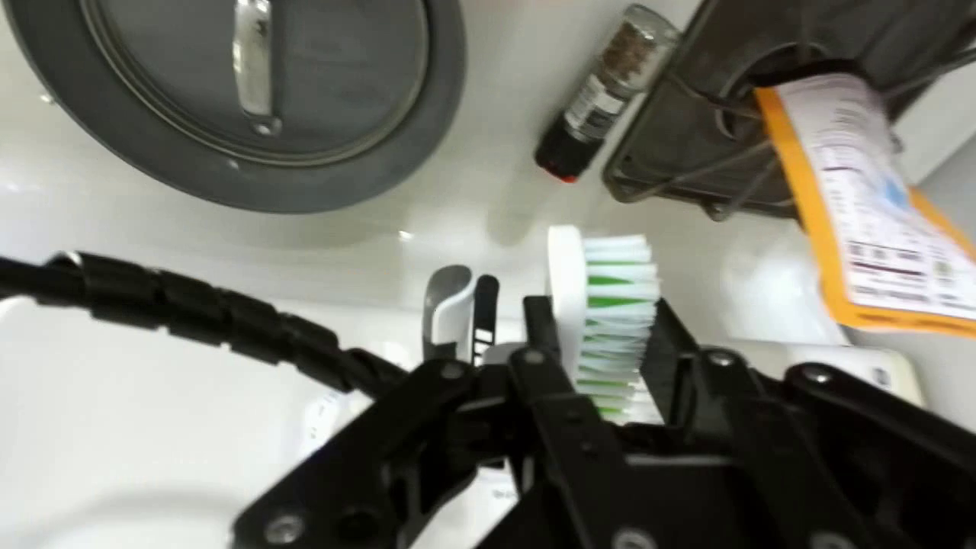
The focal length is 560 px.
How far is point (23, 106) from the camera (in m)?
0.352
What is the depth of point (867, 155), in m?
0.321
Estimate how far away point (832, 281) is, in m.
0.277
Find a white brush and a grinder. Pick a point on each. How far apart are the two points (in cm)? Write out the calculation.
White brush: at (566, 290), depth ≈ 16.2 cm
Grinder: at (602, 94), depth ≈ 36.3 cm
Difference in the image plane ≈ 13.2 cm
Depth difference = 36.3 - 16.2 = 20.1 cm
Straight-line distance = sqrt(difference in the image plane^2 + depth difference^2) = sqrt(13.2^2 + 20.1^2) = 24.0 cm
